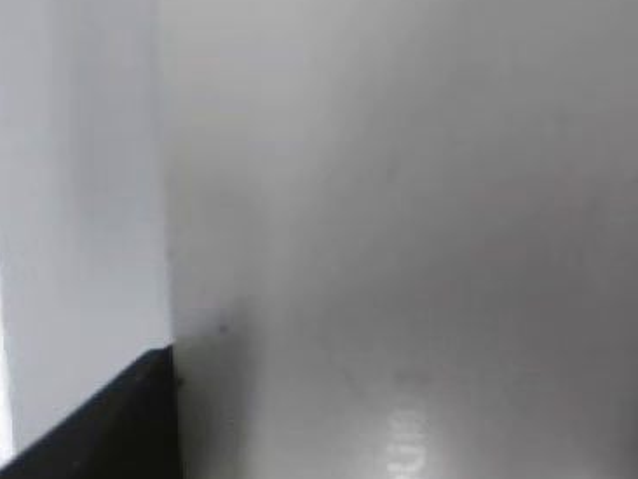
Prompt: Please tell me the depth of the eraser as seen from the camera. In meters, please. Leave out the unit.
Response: 0.10

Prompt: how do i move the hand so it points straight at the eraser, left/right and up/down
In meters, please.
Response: 0.00 right, 0.03 up

